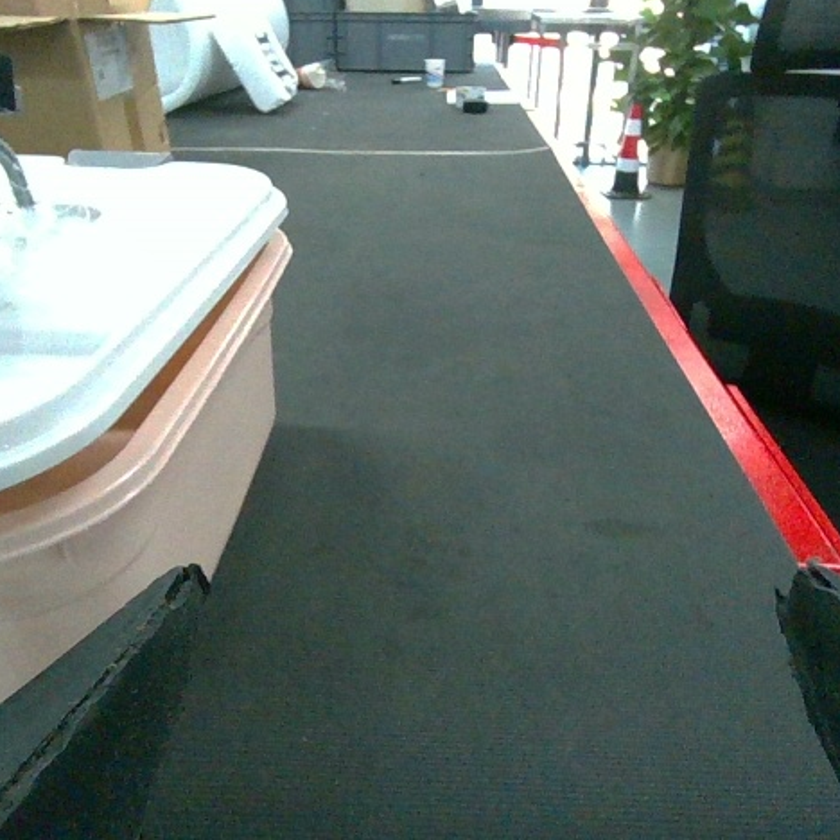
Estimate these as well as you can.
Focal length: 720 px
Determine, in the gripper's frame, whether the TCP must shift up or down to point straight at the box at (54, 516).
Down

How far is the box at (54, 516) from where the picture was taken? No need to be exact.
22 cm

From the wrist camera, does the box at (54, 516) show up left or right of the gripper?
Left

